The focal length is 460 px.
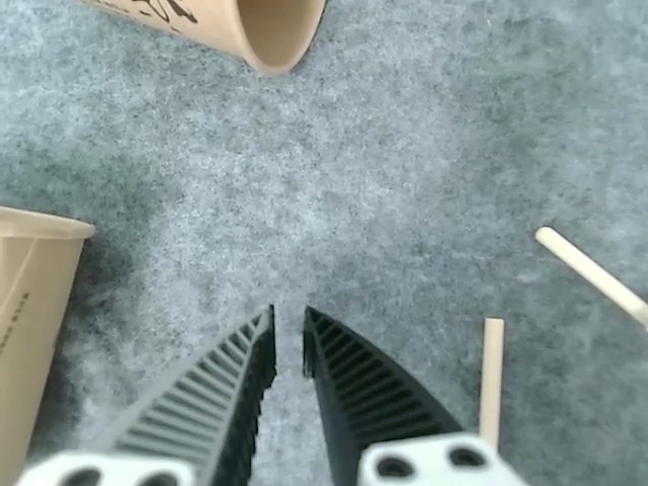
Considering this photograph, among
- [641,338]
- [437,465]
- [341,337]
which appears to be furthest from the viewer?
[641,338]

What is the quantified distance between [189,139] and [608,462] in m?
0.172

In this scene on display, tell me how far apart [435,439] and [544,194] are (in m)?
0.105

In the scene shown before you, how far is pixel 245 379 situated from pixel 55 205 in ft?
0.368

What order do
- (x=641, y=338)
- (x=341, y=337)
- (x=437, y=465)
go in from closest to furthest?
(x=437, y=465), (x=341, y=337), (x=641, y=338)

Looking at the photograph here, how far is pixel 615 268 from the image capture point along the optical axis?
0.146 m

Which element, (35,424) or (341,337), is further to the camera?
(35,424)

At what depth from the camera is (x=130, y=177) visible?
6.41 inches

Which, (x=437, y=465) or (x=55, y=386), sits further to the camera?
(x=55, y=386)

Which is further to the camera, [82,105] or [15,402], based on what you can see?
[82,105]

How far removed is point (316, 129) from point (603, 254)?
0.103 metres

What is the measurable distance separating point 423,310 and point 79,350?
0.118 metres

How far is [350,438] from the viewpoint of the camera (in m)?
0.080

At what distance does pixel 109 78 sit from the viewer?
6.61 inches

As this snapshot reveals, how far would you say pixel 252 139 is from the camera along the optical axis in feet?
0.527

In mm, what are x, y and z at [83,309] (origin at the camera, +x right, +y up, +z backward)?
(-83, -23, -159)

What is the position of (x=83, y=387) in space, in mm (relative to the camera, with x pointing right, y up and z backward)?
(-81, -49, -156)

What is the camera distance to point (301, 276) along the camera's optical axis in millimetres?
154

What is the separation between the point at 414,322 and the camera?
0.492 ft

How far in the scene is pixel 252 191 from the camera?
0.521ft

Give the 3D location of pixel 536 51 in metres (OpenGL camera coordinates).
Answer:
(0.073, 0.066, -0.157)

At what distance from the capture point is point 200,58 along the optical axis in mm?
166

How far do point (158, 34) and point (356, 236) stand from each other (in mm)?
104
